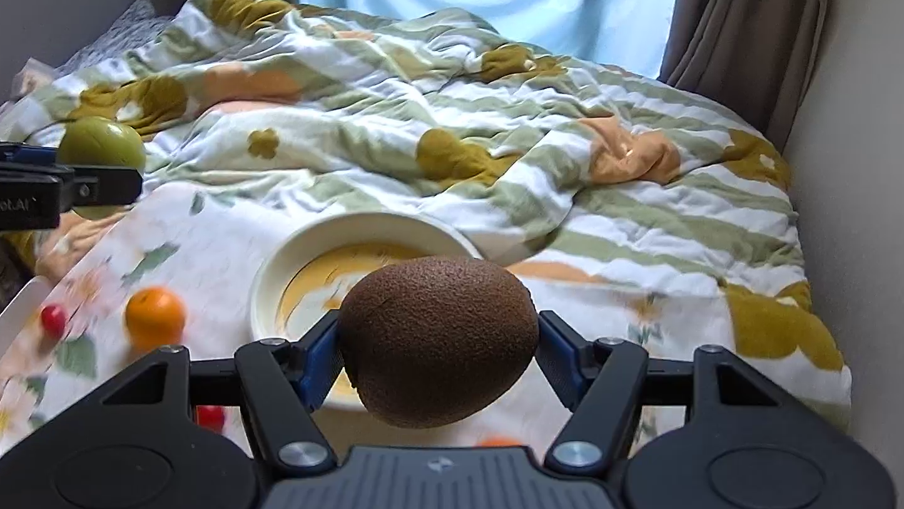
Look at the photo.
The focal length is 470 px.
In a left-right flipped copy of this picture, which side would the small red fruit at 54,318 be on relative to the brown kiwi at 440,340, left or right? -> right
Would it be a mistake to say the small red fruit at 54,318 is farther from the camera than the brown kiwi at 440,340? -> no
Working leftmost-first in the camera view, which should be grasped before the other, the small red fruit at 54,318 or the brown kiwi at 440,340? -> the small red fruit
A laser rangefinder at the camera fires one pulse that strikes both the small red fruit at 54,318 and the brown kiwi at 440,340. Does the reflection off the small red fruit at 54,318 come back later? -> yes
